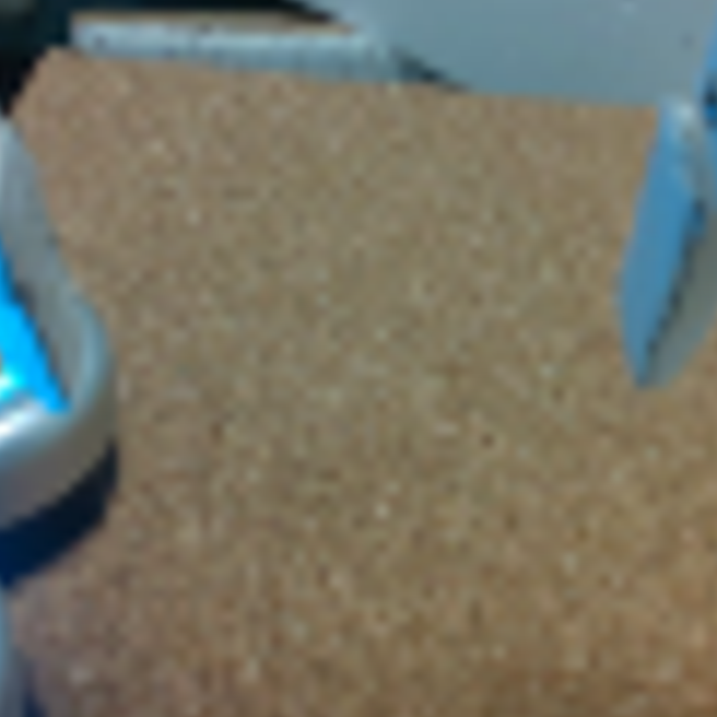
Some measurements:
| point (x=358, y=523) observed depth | 0.268 metres |
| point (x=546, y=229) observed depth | 0.363 metres |
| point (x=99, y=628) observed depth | 0.244 metres |
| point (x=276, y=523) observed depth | 0.267 metres |
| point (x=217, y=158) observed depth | 0.384 metres |
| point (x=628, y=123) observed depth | 0.417 metres |
